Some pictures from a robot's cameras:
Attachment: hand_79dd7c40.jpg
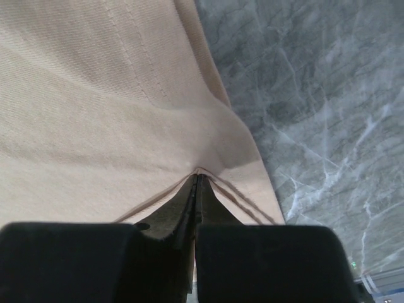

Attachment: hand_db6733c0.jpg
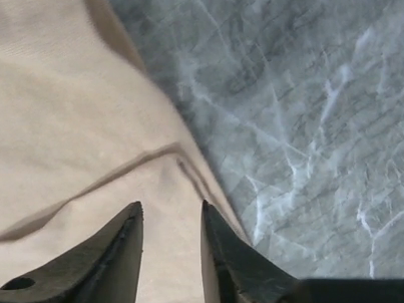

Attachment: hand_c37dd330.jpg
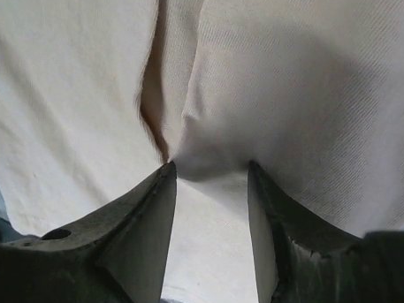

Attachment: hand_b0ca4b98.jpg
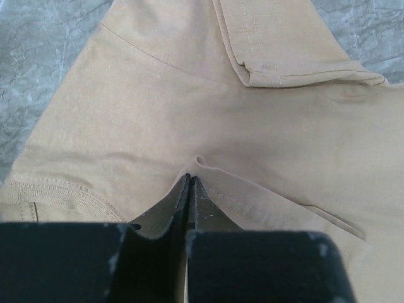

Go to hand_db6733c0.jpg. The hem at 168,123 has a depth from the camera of seventeen centimetres.
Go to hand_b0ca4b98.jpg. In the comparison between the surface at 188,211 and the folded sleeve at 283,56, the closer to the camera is the surface at 188,211.
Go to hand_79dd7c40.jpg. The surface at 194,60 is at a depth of ten centimetres.
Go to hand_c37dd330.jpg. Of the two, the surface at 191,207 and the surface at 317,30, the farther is the surface at 191,207.
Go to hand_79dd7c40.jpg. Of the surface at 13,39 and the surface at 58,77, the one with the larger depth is the surface at 58,77.
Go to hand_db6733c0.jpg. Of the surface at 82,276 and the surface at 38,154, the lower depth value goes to the surface at 82,276.
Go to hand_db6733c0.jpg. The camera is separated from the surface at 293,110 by seventeen centimetres.
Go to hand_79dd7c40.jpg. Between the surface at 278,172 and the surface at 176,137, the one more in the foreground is the surface at 176,137.
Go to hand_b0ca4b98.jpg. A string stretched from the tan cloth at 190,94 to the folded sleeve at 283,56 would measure eight centimetres.
